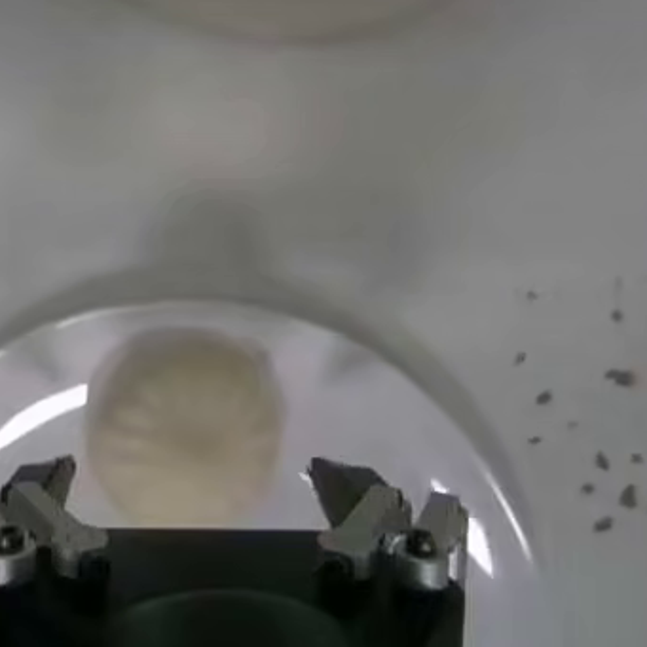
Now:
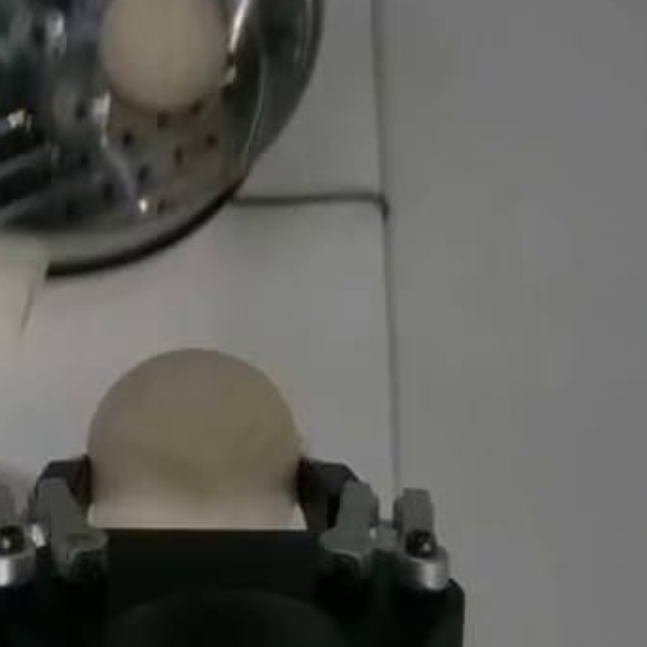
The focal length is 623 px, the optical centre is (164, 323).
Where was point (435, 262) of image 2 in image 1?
out of view
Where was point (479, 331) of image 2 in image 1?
out of view
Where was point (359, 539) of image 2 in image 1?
on the gripper
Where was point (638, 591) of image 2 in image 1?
out of view
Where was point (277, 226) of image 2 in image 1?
out of view
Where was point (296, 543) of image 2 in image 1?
on the gripper
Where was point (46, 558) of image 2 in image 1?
on the gripper
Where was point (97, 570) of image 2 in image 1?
on the gripper
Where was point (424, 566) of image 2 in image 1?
on the gripper
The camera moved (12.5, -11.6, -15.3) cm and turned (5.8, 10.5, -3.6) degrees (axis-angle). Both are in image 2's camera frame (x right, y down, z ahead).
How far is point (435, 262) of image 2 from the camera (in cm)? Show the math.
Same point in image 1: out of view, so can't triangulate
Depth by eye ≈ 50.5 cm
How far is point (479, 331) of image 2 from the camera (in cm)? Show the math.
Same point in image 1: out of view, so can't triangulate
Depth by eye ≈ 48.8 cm
